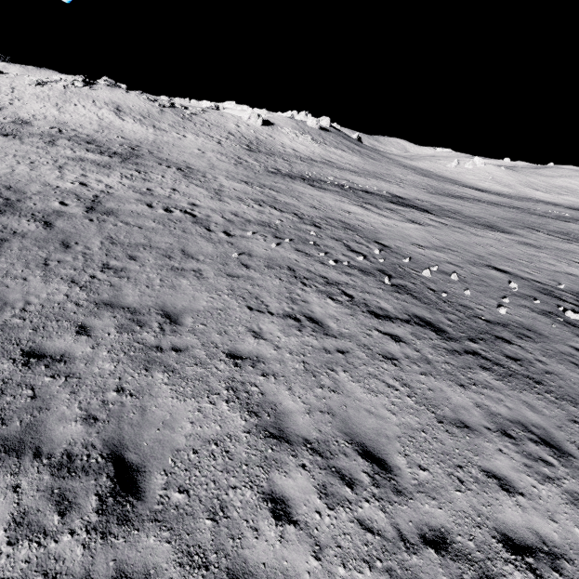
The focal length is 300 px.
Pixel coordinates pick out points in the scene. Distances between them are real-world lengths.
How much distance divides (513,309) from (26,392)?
15.5 meters

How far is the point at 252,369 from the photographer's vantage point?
22.4 feet

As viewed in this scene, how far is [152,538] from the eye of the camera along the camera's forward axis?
389 cm

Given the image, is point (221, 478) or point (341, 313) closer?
point (221, 478)

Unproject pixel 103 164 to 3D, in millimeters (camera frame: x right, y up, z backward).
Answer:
(-13645, 9221, -21615)

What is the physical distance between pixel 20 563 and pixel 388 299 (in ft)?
34.7

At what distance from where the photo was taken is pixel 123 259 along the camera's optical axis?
33.7ft

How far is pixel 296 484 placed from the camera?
4799 mm

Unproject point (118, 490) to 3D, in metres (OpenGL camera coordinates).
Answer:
(-2.46, -2.88, -4.29)

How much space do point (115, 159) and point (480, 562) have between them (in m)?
29.1

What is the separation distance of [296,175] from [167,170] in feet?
50.3

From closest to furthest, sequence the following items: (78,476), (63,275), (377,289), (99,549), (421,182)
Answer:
(99,549)
(78,476)
(63,275)
(377,289)
(421,182)

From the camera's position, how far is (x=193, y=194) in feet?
61.8

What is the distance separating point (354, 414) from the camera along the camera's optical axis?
6.21m

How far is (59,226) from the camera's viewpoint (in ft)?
38.4

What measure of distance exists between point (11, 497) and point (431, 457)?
660 centimetres

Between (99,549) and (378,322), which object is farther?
(378,322)

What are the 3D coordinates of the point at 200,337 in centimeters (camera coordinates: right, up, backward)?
(-224, -121, -746)

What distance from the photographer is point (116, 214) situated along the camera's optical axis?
13.9 m

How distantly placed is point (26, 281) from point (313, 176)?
32.6 meters

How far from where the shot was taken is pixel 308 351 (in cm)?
769

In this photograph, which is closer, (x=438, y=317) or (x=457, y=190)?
(x=438, y=317)

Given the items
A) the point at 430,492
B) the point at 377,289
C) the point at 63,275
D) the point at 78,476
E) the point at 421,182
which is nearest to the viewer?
the point at 78,476
